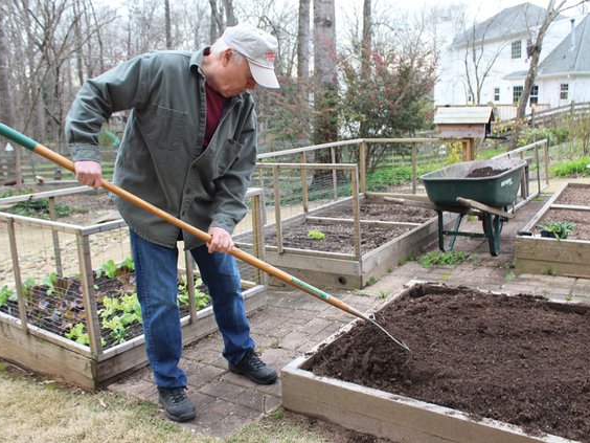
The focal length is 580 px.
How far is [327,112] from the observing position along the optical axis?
11.1 m

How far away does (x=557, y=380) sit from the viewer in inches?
105

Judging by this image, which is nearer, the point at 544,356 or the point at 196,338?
the point at 544,356

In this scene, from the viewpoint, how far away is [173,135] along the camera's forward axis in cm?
278

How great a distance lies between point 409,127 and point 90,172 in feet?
31.2

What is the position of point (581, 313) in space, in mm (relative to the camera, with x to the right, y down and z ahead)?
(1750, 563, 3488)

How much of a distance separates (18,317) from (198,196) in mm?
1644

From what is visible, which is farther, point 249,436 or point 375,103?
point 375,103

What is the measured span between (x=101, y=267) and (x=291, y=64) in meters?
14.4

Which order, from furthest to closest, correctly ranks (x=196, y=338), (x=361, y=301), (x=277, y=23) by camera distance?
1. (x=277, y=23)
2. (x=361, y=301)
3. (x=196, y=338)

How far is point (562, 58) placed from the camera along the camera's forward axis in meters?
31.4

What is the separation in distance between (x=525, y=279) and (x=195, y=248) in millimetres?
3146

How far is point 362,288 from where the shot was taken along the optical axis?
4963 millimetres

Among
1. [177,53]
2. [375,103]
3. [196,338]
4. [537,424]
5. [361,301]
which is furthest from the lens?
[375,103]

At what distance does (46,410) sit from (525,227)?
4407mm

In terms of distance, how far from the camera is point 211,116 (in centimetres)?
289

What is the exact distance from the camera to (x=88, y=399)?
10.3 feet

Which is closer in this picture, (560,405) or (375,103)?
(560,405)

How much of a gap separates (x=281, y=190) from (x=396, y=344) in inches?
147

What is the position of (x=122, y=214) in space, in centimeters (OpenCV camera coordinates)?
(-86, -4, 289)

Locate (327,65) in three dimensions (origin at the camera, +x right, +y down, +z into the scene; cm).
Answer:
(66, -313, 1154)

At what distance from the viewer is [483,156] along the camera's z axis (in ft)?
49.2

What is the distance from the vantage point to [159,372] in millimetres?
2960
